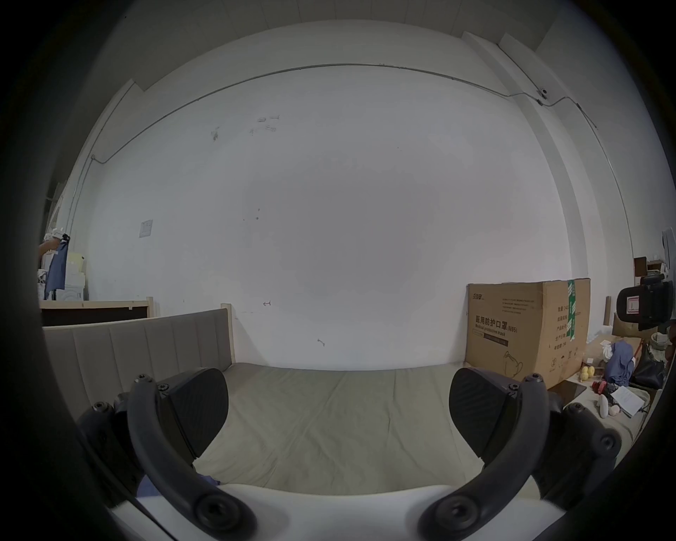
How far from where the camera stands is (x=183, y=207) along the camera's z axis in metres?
1.240

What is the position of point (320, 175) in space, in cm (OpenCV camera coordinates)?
(-11.7, -61.9, 119.5)

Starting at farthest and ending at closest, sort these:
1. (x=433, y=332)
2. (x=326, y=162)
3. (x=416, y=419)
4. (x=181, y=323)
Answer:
(x=326, y=162) > (x=433, y=332) > (x=181, y=323) > (x=416, y=419)

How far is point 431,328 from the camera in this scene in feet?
3.568

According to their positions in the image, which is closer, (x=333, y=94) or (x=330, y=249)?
(x=330, y=249)

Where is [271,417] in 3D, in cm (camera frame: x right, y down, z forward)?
(-24.4, 53.8, 57.6)

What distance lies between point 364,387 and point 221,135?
7.022 ft

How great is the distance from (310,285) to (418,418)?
0.868 m

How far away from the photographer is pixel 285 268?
3.805 feet

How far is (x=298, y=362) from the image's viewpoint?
3.641 feet

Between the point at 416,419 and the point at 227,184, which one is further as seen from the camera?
the point at 227,184

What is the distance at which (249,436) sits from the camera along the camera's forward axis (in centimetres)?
44.7

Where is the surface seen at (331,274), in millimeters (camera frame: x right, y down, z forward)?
(-39, 22, 1142)

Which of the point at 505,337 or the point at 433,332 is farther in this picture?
the point at 433,332

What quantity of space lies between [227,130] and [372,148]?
1.274 m

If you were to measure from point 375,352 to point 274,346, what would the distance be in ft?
2.012

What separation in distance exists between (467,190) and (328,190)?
0.972 meters

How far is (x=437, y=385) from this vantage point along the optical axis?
2.570ft

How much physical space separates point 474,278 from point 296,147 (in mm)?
1498

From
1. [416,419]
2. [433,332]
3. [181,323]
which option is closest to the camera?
[416,419]

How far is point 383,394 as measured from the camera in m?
0.764

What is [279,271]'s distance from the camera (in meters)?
1.160

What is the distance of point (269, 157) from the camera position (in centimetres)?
122.9
